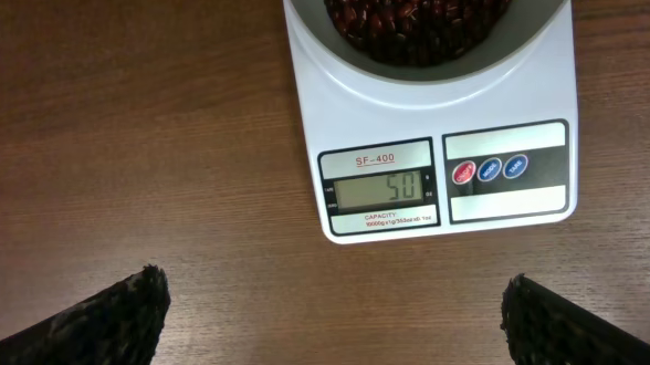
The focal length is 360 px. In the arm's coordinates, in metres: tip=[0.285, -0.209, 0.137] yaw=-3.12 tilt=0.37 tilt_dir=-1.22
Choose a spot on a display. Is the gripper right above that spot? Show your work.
Display: pixel (389, 188)
Where the gripper would land: (365, 199)
Offset right in the image ≈ 0.014 m
Offset up in the image ≈ 0.008 m
Image right, in the arm's axes = (cos(yaw), sin(yaw)) = (cos(-3.12), sin(-3.12)) = (-1.000, -0.022)
Image up, in the arm's axes = (-sin(yaw), cos(yaw)) = (0.022, -1.000)
Move = offset right × image right + offset up × image up = 0.014 × (-1.000, -0.022) + 0.008 × (0.022, -1.000) = (-0.014, -0.008) m
New position = tip + move = (0.285, -0.209) + (-0.014, -0.008) = (0.271, -0.217) m
Distance to move = √((-0.014)² + (-0.008)²) = 0.016 m
Lined up (within 0.02 m)? 0.016 < 0.02, so yes
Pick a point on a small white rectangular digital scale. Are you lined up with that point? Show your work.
Small white rectangular digital scale: pixel (438, 162)
Where the gripper would land: (365, 199)
Offset right in the image ≈ 0.042 m
Offset up in the image ≈ 0.024 m
Image right, in the arm's axes = (cos(yaw), sin(yaw)) = (cos(-3.12), sin(-3.12)) = (-1.000, -0.022)
Image up, in the arm's axes = (-sin(yaw), cos(yaw)) = (0.022, -1.000)
Move = offset right × image right + offset up × image up = 0.042 × (-1.000, -0.022) + 0.024 × (0.022, -1.000) = (-0.041, -0.025) m
New position = tip + move = (0.285, -0.209) + (-0.041, -0.025) = (0.244, -0.234) m
Distance to move = √((-0.041)² + (-0.025)²) = 0.048 m
Lined up (within 0.02 m)? 0.048 ≥ 0.02, so no
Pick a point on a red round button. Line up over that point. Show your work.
Red round button: pixel (463, 175)
Where the gripper would land: (365, 199)
Offset right in the image ≈ 0.056 m
Offset up in the image ≈ 0.017 m
Image right, in the arm's axes = (cos(yaw), sin(yaw)) = (cos(-3.12), sin(-3.12)) = (-1.000, -0.022)
Image up, in the arm's axes = (-sin(yaw), cos(yaw)) = (0.022, -1.000)
Move = offset right × image right + offset up × image up = 0.056 × (-1.000, -0.022) + 0.017 × (0.022, -1.000) = (-0.056, -0.018) m
New position = tip + move = (0.285, -0.209) + (-0.056, -0.018) = (0.229, -0.227) m
Distance to move = √((-0.056)² + (-0.018)²) = 0.059 m
Lined up before the move (within 0.02 m)? 0.059 ≥ 0.02, so no
